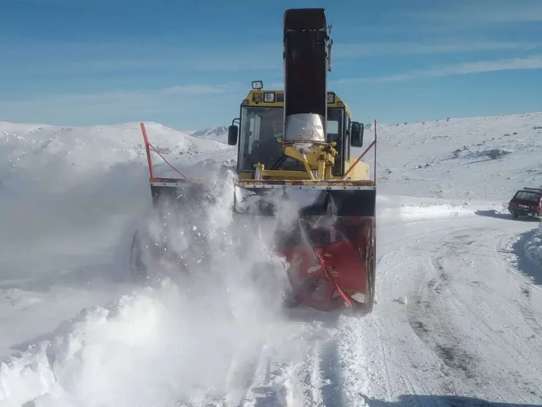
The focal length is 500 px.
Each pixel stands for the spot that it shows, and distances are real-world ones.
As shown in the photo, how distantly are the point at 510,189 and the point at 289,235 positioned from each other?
36769mm

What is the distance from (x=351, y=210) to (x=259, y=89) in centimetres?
276

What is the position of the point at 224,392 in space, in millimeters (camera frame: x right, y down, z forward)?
(-373, 1532, 4050)

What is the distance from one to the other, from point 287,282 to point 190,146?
48209mm

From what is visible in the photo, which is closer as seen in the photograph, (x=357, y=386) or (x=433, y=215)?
(x=357, y=386)

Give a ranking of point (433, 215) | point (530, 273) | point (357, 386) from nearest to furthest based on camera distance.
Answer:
point (357, 386) → point (530, 273) → point (433, 215)

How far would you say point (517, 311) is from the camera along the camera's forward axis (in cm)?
664

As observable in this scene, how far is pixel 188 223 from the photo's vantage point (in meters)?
6.00

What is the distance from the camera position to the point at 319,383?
13.9 feet

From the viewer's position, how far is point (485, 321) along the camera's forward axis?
6.17 m

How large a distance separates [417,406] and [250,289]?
261 cm

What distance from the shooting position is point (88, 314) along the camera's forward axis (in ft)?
14.7

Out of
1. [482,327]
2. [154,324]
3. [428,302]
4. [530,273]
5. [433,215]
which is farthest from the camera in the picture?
[433,215]

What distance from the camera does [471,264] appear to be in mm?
10021

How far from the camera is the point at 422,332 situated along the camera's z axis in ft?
18.9

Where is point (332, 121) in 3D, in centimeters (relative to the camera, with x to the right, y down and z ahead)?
(97, -129, 777)

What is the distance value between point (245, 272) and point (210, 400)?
2.15 metres

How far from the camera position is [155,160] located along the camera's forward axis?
102 feet

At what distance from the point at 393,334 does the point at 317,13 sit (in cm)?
404

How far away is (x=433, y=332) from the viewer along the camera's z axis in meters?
5.76

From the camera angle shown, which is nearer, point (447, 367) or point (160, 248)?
point (447, 367)

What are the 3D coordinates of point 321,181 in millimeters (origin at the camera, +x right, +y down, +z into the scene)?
(620, -274, 6064)

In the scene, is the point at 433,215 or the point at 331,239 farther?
the point at 433,215
